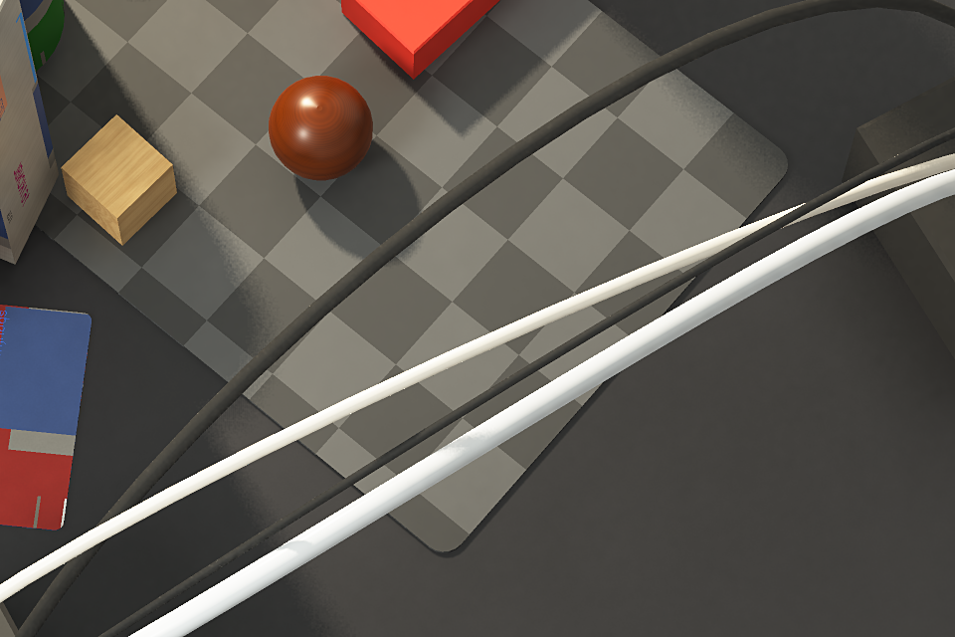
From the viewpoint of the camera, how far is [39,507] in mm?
1492

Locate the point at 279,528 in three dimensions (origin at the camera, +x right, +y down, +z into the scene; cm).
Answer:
(-6.3, 6.7, 127.6)

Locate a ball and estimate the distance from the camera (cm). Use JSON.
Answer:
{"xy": [320, 127], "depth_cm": 150.1}

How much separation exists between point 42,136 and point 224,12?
4.31 inches

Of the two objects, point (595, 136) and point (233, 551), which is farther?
point (595, 136)

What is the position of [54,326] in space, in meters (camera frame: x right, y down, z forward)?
(-0.160, 0.003, 1.515)

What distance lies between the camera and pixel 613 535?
58.76 inches

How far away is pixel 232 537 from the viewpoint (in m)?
1.490

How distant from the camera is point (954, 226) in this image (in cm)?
147.3

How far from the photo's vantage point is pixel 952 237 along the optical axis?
147.1 cm

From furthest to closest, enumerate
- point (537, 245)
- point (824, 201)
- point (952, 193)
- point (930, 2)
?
point (537, 245), point (952, 193), point (930, 2), point (824, 201)

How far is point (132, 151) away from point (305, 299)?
86mm

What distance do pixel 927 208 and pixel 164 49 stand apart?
0.304m

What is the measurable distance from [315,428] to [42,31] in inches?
12.74

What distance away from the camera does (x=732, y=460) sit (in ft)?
4.931

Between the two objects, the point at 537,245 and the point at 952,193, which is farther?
the point at 537,245

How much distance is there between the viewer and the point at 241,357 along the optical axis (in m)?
1.511

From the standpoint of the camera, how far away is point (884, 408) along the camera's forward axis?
59.47 inches
